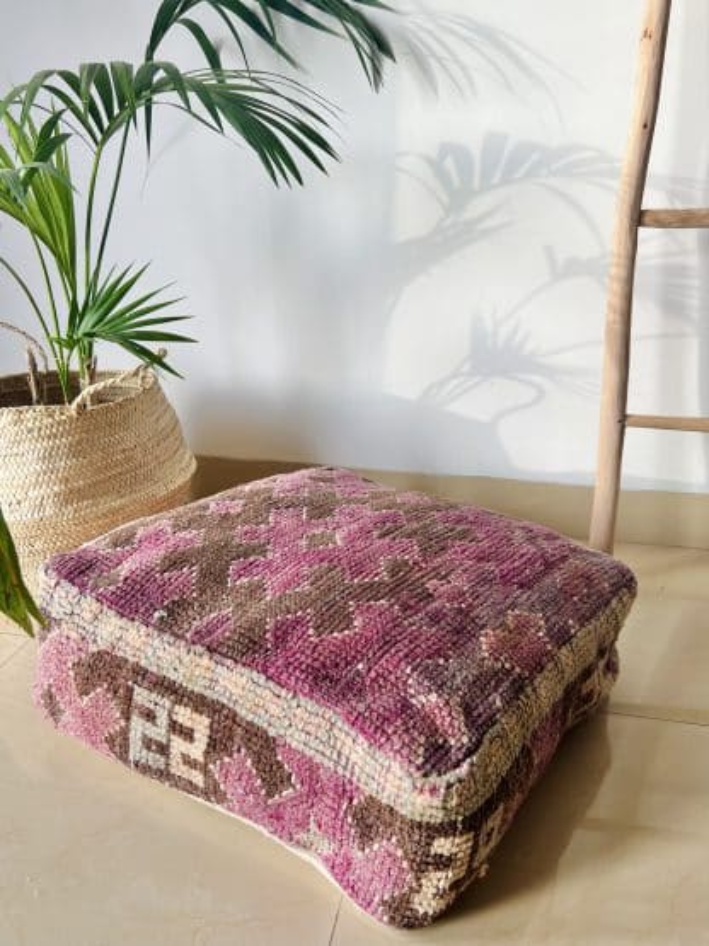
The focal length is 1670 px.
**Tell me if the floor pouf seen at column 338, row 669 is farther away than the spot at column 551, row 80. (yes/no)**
No

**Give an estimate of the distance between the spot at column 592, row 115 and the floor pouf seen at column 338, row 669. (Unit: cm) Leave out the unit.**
120

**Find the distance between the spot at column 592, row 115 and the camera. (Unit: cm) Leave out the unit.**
285

